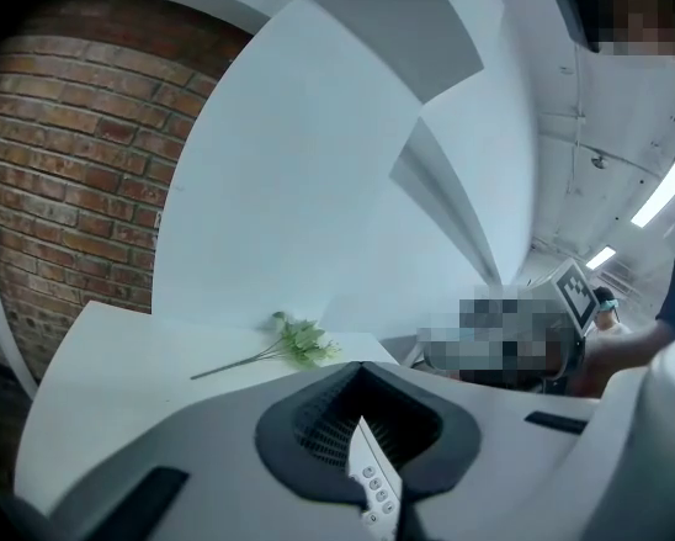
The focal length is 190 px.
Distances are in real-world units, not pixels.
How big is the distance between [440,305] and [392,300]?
622 millimetres

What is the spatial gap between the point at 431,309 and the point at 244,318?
4.207 feet

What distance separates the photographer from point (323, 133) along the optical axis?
0.298 m

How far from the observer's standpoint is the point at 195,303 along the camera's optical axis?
30.9cm

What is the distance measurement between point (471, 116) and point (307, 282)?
2.676 ft

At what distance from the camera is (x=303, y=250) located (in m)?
0.382

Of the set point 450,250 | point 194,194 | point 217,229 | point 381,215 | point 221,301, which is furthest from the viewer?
point 450,250

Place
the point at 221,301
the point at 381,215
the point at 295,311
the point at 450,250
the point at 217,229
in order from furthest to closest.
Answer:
the point at 450,250
the point at 381,215
the point at 295,311
the point at 221,301
the point at 217,229

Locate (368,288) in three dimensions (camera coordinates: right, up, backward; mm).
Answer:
(139, -83, -814)

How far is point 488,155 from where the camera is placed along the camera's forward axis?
0.608 m

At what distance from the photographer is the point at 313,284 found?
0.427 metres

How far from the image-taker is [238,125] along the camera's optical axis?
23.1 centimetres

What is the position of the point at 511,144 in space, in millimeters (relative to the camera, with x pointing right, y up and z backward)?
(999, 755, -685)

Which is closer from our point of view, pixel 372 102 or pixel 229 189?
pixel 229 189

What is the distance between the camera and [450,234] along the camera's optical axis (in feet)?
3.137

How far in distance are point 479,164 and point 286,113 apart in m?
0.801

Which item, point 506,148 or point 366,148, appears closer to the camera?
point 366,148

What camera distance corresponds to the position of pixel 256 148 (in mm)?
261

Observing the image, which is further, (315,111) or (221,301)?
(221,301)

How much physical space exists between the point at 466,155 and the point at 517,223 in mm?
1275

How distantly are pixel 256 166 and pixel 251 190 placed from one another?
39mm

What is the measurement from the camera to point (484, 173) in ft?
2.111

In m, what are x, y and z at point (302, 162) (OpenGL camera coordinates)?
(-0.066, 0.194, -0.306)
